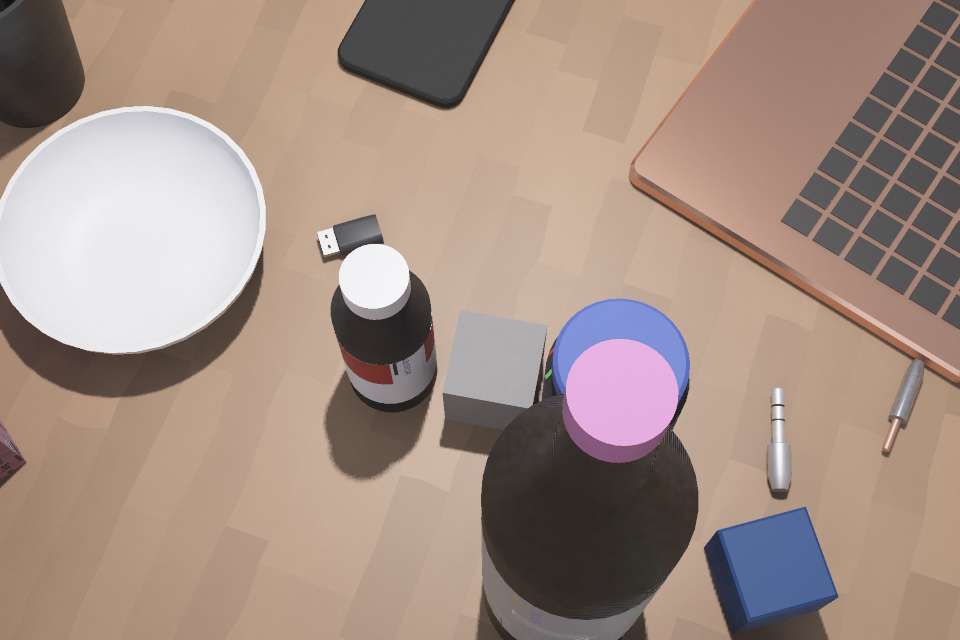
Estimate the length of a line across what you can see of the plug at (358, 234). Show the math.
Real span ~ 3.2 cm
Opposite edges: (321, 245), (379, 228)
Span in the image = sqrt((379 - 321)**2 + (245 - 228)**2) = 60 px
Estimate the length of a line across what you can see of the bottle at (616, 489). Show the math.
Real span ~ 7.4 cm
Opposite edges: (482, 489), (697, 489)
Span in the image = 697 - 482 = 215 px
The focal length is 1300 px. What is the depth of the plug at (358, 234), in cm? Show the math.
Depth = focal length * real span / span in the image = 1300 * 3.2 / 60 = 69.3 cm
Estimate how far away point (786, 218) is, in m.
0.68
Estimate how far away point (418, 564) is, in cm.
63.1
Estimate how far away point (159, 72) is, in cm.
73.2
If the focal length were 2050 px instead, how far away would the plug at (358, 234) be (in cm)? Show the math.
Depth = focal length * real span / span in the image = 2050 * 3.2 / 60 = 109.3 cm
